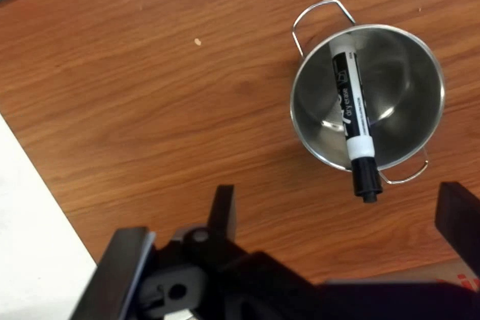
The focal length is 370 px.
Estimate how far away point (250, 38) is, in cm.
29.4
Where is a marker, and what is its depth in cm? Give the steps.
Position in the image: (367, 184)
Edge pixels: (339, 35), (370, 202)
Apparent size = sqrt((370 - 339)^2 + (202 - 35)^2) = 170 px
Real size: about 12.2 cm
Distance from the camera = focal length * real size / apparent size = 370 * 12.2 / 170 = 26.6 cm
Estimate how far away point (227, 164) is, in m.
0.341
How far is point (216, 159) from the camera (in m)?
0.340
